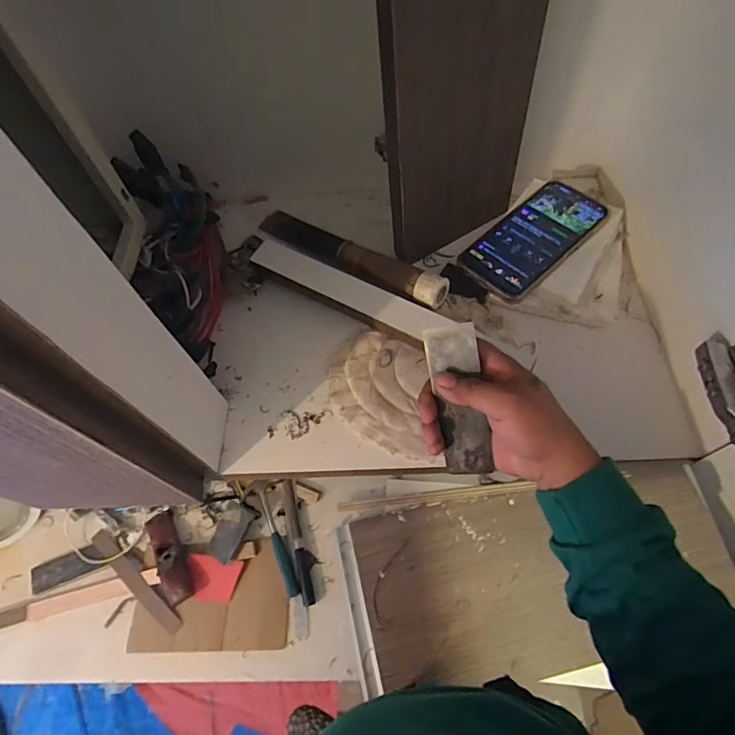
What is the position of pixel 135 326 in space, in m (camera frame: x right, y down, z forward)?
(-0.157, -0.028, 0.310)

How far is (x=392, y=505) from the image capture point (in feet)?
3.166

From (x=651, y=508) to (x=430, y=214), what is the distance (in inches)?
12.99

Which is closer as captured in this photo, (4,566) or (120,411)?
(120,411)

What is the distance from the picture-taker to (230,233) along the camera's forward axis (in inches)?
22.45

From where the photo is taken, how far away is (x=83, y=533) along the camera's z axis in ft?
3.261

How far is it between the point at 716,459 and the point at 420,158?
35.6 centimetres

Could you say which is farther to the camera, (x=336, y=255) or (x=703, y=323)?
(x=336, y=255)

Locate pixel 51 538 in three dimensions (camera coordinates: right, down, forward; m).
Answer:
(-0.696, 0.376, 1.009)

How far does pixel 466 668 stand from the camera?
2.691 ft

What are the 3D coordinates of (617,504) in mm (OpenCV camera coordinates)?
(187, 103, 343)

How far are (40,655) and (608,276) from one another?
1.189m

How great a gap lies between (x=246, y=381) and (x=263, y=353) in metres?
0.036

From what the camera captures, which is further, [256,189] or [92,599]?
[92,599]

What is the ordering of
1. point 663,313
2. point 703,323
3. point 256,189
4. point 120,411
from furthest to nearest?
1. point 256,189
2. point 663,313
3. point 703,323
4. point 120,411

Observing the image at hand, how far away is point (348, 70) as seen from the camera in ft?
1.798

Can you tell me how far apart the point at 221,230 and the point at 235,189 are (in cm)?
6.1

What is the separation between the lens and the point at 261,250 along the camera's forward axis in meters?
0.503

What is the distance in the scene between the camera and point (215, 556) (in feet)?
3.071

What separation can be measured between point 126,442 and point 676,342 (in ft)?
1.551

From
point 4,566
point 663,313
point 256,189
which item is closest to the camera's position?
point 663,313

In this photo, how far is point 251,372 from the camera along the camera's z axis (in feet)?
1.548

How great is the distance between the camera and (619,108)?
0.484 metres
